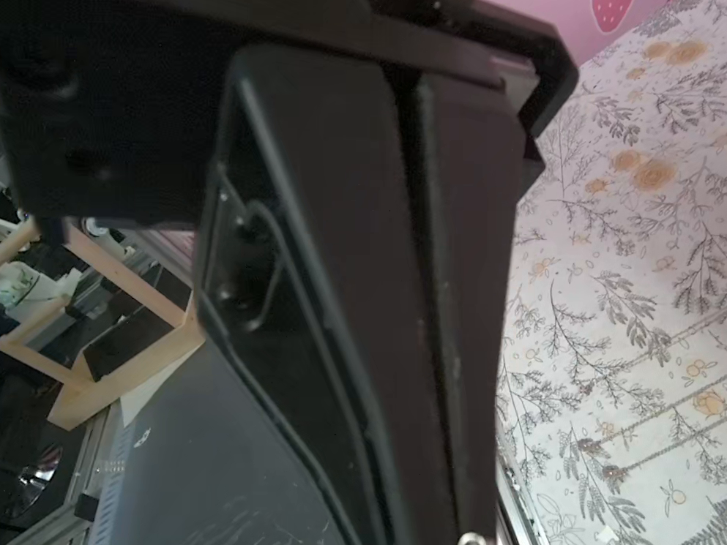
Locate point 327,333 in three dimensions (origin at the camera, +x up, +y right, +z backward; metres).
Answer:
(-0.008, -0.004, -0.069)

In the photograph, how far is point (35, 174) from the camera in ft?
0.28

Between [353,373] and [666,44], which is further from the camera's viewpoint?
[666,44]

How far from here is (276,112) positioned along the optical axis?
70 millimetres

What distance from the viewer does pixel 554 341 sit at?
0.42m

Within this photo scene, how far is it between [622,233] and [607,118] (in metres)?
0.18

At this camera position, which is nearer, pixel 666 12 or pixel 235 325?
pixel 235 325

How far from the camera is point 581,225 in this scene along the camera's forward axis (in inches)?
18.80

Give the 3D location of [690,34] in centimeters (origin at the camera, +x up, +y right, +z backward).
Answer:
(26.0, 38.5, -55.2)

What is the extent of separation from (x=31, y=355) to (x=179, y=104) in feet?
3.13

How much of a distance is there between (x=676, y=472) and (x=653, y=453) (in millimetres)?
19

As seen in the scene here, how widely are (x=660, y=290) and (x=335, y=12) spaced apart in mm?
397

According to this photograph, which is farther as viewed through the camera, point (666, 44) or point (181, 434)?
point (181, 434)

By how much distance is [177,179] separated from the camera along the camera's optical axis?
0.09m

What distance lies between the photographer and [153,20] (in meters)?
0.07

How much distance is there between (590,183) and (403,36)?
487mm

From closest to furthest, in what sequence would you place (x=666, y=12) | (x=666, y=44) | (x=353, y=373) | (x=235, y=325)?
(x=353, y=373), (x=235, y=325), (x=666, y=44), (x=666, y=12)

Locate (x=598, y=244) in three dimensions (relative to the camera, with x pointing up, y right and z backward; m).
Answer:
(0.025, 0.227, -0.451)

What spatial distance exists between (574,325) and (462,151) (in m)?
0.38

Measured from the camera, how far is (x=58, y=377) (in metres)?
0.90

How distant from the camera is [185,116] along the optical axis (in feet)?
0.27

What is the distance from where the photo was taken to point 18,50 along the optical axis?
0.226 ft

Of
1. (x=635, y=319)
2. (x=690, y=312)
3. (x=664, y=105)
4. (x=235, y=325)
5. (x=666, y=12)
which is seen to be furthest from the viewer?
(x=666, y=12)
